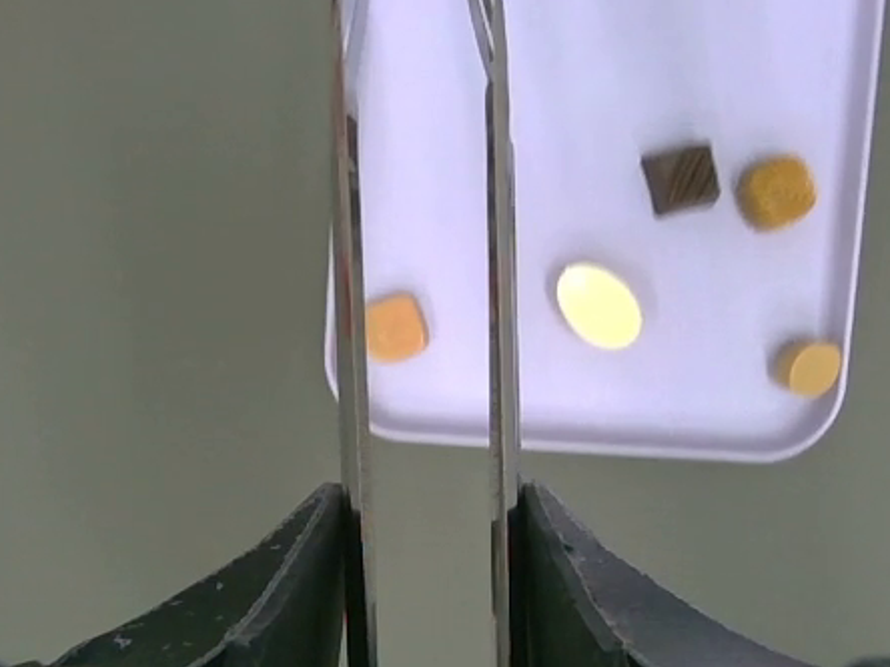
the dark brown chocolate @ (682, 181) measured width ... 2.8 cm
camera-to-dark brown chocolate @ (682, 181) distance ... 32.4 cm
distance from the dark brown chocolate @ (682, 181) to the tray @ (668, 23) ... 6.9 cm
